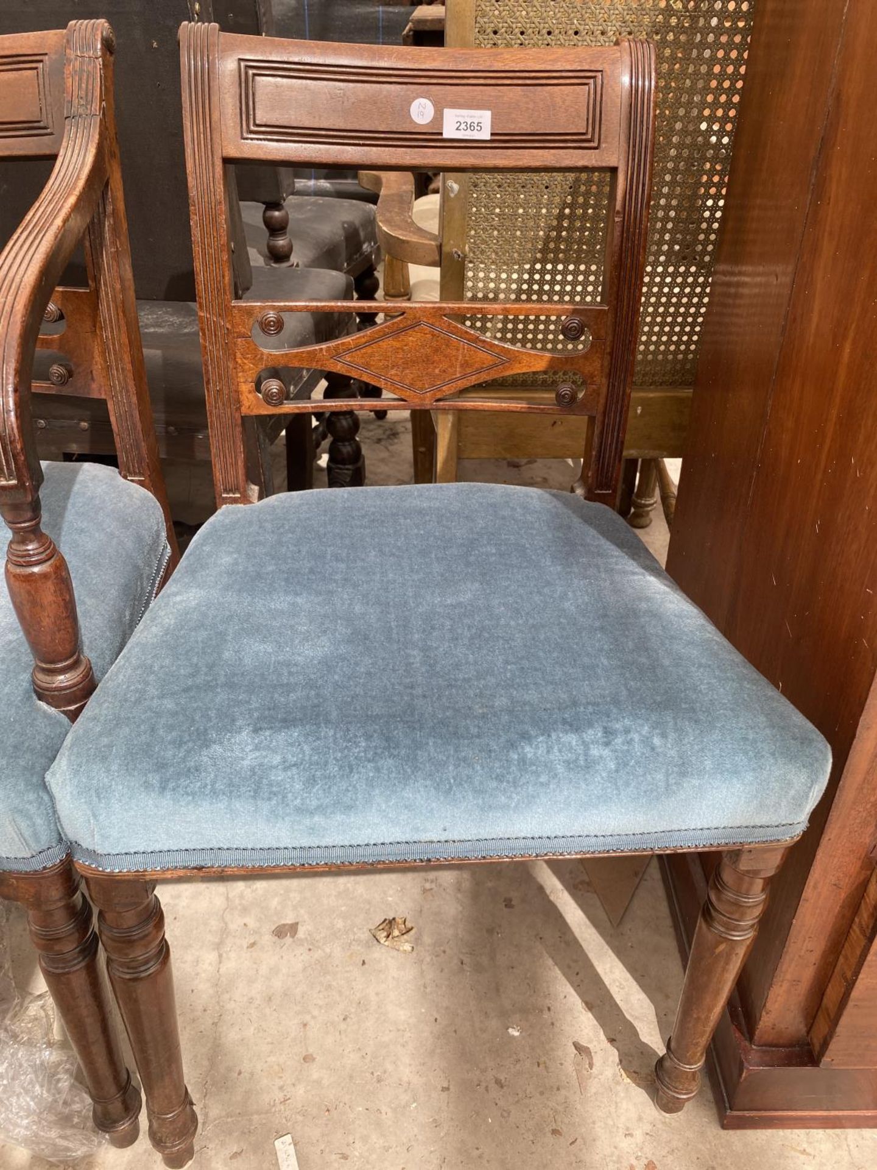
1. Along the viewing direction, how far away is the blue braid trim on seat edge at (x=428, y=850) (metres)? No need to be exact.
approx. 0.82 m
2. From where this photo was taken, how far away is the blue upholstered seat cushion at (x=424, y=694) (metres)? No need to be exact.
approx. 0.83 m
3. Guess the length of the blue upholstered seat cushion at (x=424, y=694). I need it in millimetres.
approx. 444 mm
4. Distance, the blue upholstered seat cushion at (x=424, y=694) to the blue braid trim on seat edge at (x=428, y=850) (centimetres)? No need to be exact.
approx. 10 cm
